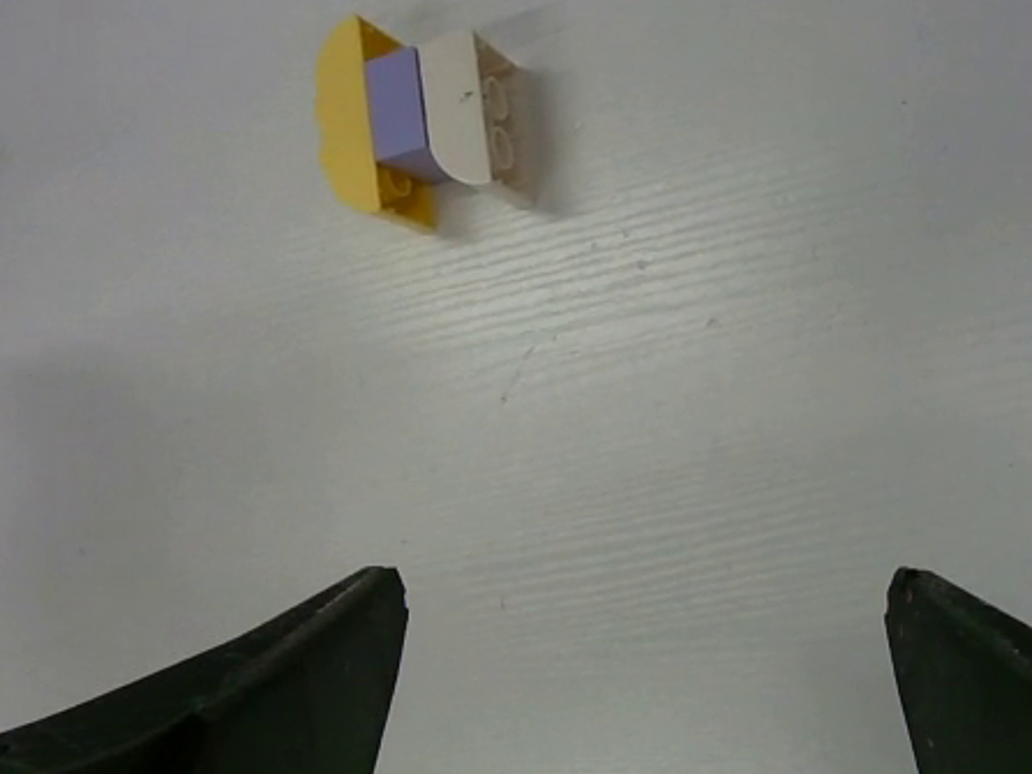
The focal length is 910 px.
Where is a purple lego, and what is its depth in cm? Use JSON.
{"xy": [395, 84], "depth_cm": 27.6}
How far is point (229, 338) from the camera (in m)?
0.339
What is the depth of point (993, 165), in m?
0.248
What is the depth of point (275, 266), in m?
0.331
